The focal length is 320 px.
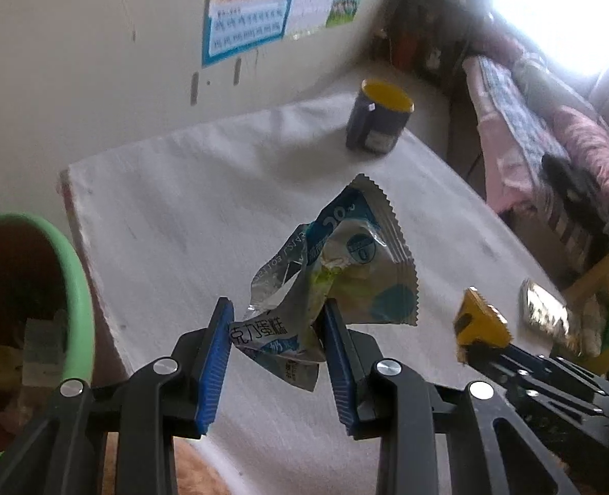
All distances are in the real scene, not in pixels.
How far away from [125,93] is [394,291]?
569 mm

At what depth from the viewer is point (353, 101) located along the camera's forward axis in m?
0.53

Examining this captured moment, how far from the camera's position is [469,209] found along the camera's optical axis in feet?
1.44

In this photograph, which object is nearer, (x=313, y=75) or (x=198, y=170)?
(x=198, y=170)

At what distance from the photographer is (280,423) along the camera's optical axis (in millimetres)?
213

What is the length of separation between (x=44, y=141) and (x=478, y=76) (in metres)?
1.72

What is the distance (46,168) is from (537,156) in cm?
99.4

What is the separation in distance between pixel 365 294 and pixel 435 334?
0.21 metres

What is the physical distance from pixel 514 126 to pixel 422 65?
5.709ft

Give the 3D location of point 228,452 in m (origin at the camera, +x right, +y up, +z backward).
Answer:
(-0.051, -0.149, -0.188)

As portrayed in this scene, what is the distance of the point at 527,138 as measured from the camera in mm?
644

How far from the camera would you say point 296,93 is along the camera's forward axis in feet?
4.01

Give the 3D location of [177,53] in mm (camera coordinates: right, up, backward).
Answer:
(-250, 391, -510)

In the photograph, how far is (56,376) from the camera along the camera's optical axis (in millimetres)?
235

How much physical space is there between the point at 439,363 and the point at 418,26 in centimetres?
253.4

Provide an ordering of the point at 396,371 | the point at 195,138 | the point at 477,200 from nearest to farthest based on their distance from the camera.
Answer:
1. the point at 396,371
2. the point at 195,138
3. the point at 477,200

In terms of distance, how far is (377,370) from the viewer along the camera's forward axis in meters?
0.08

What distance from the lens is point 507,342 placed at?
17.6cm

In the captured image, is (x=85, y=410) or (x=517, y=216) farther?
(x=517, y=216)

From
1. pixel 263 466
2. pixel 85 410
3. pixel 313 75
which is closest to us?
pixel 85 410

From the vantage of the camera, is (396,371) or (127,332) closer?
(396,371)

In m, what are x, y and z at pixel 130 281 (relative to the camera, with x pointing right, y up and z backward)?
(-0.149, -0.032, -0.243)

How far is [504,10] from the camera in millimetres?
1508
